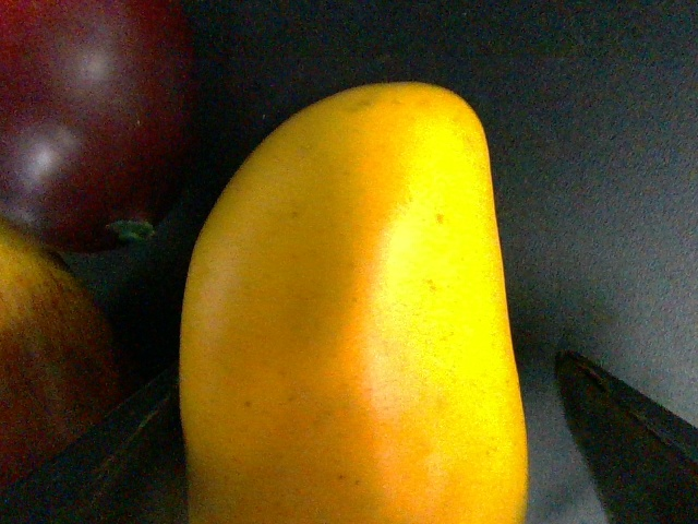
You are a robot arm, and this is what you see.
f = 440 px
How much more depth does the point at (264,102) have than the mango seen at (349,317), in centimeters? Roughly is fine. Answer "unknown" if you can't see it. 4 cm
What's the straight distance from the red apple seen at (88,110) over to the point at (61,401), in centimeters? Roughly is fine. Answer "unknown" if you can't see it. 5 cm
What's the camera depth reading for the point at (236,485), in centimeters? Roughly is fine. 6 cm
